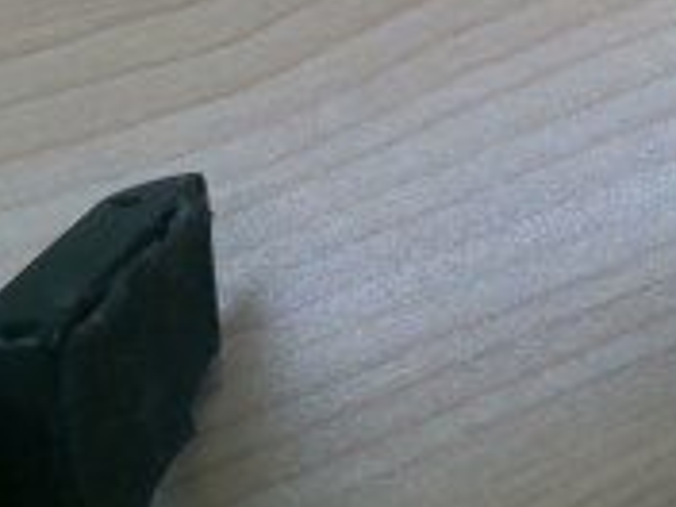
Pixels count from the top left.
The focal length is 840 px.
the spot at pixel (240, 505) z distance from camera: 0.11 m
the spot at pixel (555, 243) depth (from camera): 0.11 m
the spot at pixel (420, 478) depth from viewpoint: 0.10 m
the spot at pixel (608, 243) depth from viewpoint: 0.11 m
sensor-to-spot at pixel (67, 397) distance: 0.07 m
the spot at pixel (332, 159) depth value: 0.12 m
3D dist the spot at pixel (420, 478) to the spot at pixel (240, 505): 0.02 m
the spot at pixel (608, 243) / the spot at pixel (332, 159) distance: 0.04 m
